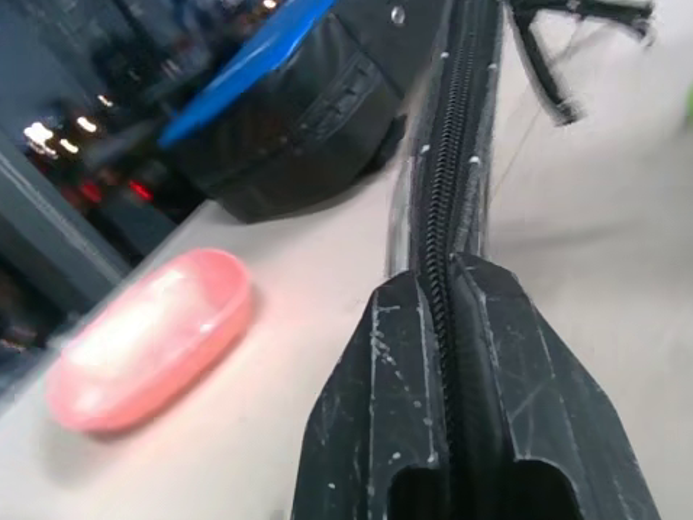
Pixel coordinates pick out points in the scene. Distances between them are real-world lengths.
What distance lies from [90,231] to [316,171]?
1.801ft

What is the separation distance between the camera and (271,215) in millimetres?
513

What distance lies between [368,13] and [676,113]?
24.7cm

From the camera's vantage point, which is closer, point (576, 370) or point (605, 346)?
point (576, 370)

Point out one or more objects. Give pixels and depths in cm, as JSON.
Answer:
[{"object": "zipper", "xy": [448, 183], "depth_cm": 10.6}]

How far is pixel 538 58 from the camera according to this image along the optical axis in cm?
15.9

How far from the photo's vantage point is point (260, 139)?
434 mm

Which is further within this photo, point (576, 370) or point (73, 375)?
point (73, 375)

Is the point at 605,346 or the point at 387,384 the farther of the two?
the point at 605,346

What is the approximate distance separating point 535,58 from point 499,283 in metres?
0.11

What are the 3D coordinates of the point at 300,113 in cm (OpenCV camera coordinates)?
(-3.2, -10.4, 40.8)

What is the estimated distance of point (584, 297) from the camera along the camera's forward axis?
23.7cm

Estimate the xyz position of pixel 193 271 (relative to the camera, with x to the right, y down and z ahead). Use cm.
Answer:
(-11.3, 0.9, 43.5)

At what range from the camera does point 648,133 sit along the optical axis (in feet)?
1.00

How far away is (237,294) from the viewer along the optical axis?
0.37 meters

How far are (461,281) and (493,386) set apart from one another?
0.073ft

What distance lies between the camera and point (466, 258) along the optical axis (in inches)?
3.53

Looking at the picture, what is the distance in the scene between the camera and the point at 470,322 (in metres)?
0.07
